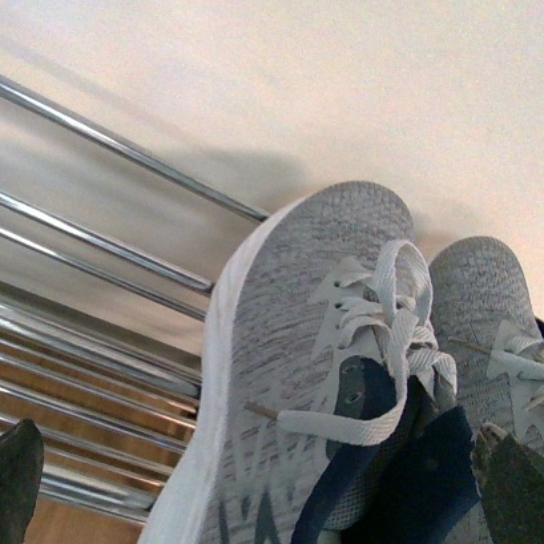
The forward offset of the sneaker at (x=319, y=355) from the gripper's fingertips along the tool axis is 0.096 m.
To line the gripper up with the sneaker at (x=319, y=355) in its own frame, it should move 0.036 m to the right and 0.044 m down.
